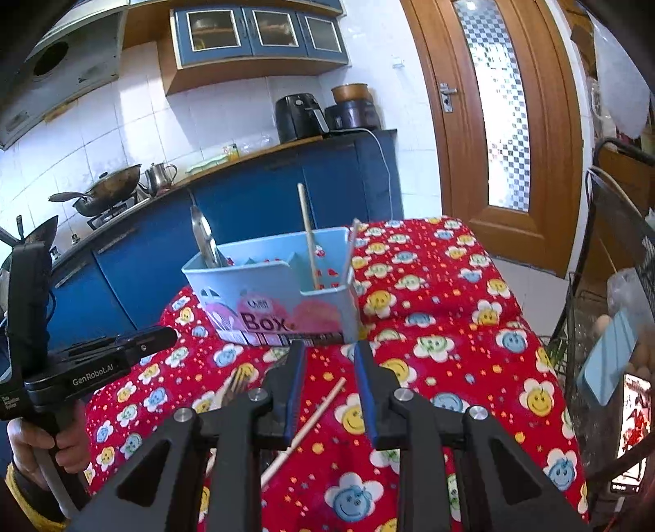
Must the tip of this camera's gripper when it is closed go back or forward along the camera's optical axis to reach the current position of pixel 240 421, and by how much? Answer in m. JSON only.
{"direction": "back", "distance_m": 0.066}

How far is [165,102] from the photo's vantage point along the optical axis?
2.675ft

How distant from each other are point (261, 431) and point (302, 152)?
1061 mm

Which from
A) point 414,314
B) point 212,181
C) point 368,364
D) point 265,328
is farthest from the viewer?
point 212,181

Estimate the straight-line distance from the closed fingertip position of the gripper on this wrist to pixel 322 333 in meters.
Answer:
0.134

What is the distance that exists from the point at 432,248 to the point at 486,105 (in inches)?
46.36

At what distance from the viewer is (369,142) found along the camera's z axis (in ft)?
3.962

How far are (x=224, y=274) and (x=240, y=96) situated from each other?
1.423 meters

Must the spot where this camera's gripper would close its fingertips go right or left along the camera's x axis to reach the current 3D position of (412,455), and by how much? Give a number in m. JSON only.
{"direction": "right", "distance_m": 0.021}

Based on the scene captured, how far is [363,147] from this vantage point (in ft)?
3.888

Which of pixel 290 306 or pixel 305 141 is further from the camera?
pixel 305 141

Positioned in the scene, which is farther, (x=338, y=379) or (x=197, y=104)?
(x=197, y=104)

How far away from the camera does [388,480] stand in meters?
0.133

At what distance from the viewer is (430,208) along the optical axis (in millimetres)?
1470

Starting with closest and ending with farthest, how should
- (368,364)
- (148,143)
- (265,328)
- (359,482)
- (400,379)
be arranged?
1. (368,364)
2. (359,482)
3. (400,379)
4. (265,328)
5. (148,143)

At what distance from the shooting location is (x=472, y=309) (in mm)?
265

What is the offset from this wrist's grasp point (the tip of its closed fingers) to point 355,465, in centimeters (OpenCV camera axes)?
(1.9, 9.7, 2.0)

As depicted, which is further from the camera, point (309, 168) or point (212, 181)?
point (309, 168)

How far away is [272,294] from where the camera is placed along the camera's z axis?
9.42 inches

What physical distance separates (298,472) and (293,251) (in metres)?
0.222

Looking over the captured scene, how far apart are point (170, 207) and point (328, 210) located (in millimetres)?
705

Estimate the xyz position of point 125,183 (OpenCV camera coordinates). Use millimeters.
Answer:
(-734, -366, 631)

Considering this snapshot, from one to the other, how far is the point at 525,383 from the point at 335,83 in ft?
6.249

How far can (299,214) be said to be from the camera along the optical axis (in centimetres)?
102.6

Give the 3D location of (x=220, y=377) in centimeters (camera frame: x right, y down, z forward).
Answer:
(-12.4, 10.6, 25.5)

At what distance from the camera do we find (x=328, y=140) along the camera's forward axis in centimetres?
98.8

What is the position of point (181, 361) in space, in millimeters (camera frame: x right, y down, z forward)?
(-197, 104, 284)
